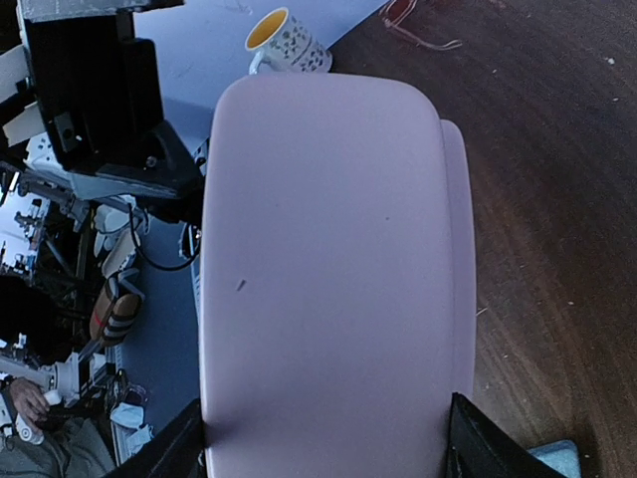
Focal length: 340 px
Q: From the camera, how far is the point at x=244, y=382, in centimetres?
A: about 7.6 centimetres
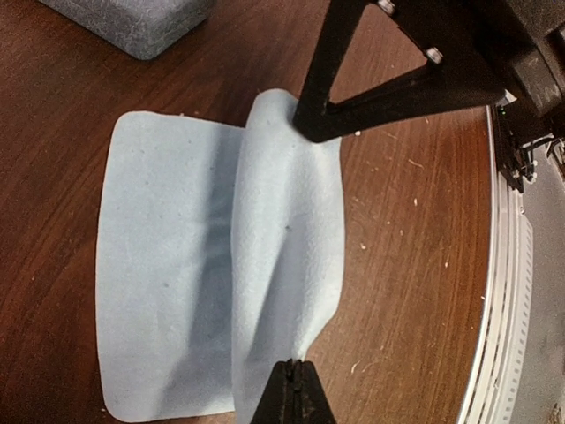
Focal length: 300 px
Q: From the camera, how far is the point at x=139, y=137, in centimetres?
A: about 12.1 centimetres
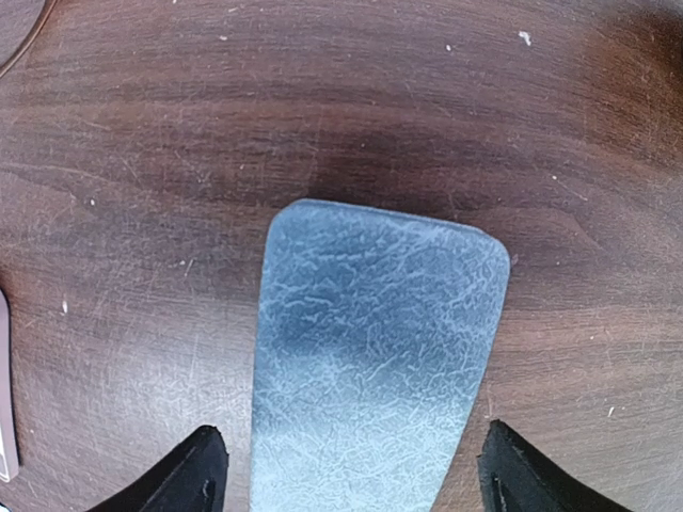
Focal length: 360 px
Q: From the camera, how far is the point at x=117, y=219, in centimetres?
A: about 12.4 centimetres
